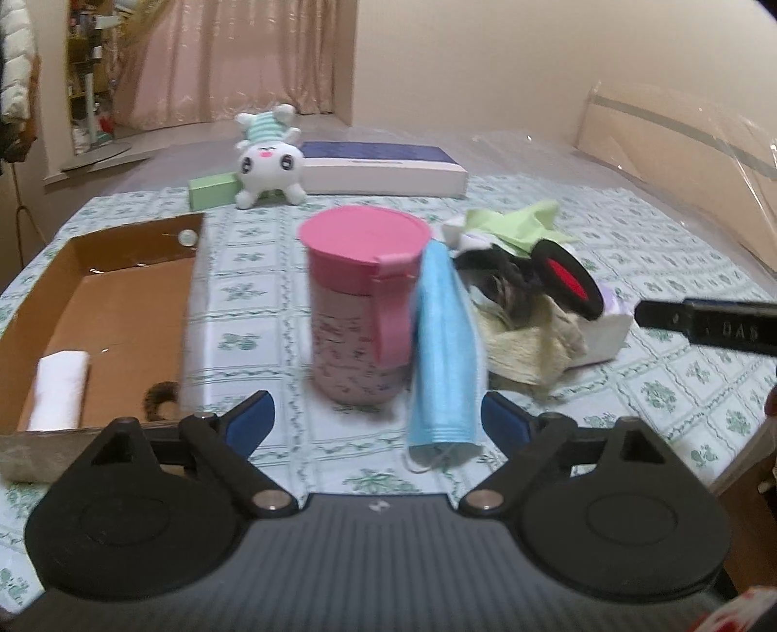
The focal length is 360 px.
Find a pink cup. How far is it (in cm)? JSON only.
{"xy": [362, 307], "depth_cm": 23.2}
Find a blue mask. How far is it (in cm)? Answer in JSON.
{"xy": [445, 350], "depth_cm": 25.3}
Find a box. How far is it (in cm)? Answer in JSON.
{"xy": [112, 272], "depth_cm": 40.6}
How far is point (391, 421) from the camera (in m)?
0.276
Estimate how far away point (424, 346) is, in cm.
26.0
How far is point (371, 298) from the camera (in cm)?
22.6
